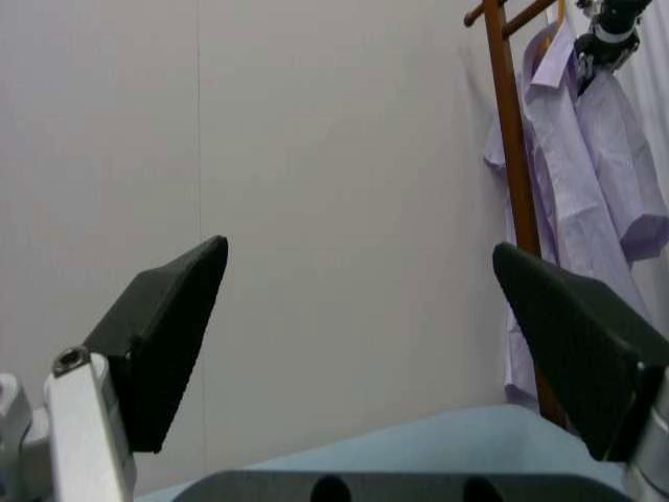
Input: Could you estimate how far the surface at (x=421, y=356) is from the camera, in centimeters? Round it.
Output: 71 centimeters.
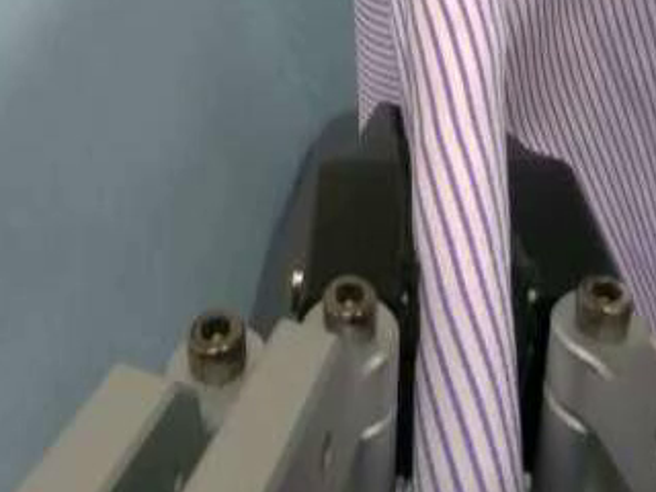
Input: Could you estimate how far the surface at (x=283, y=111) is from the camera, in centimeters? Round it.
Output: 82 centimeters.
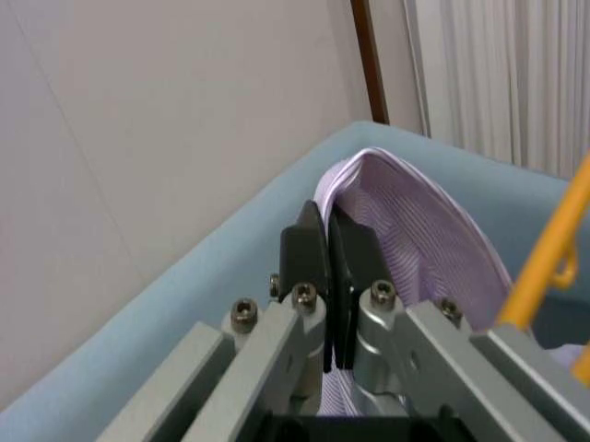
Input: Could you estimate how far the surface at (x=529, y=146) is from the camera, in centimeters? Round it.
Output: 103 centimeters.
